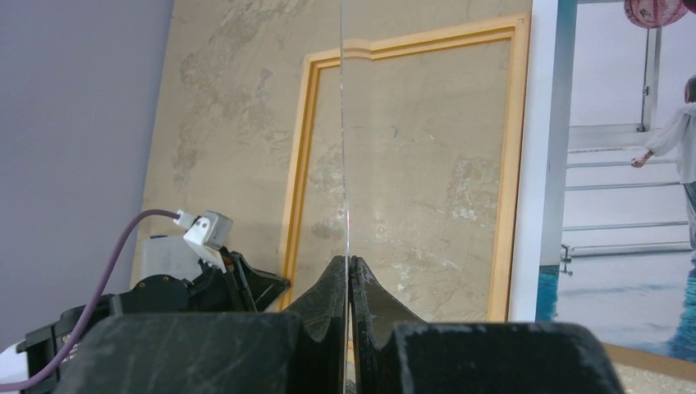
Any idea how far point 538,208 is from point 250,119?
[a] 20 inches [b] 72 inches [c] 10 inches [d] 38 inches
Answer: [a] 20 inches
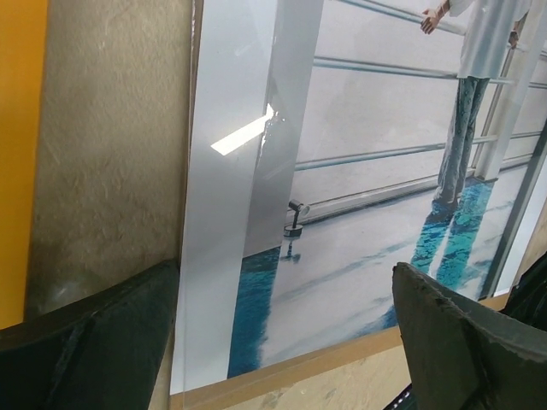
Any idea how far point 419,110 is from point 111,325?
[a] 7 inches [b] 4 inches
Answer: [a] 7 inches
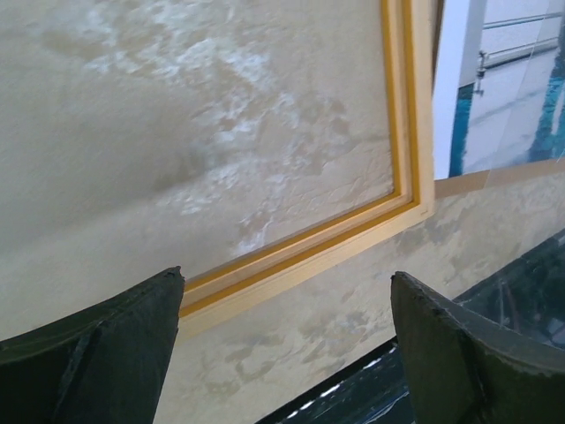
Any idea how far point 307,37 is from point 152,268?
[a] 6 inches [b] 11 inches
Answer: [a] 6 inches
